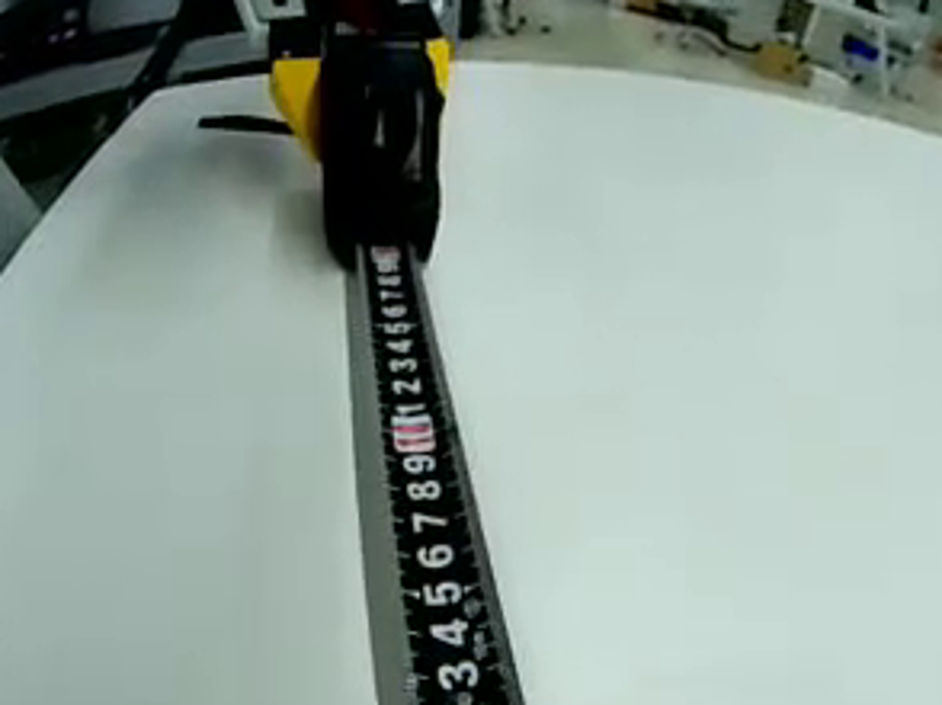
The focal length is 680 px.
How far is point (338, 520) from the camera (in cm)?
17.7
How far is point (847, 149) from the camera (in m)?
0.505
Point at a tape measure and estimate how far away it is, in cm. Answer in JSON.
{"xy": [434, 610], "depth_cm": 14.7}
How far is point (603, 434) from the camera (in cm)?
21.0
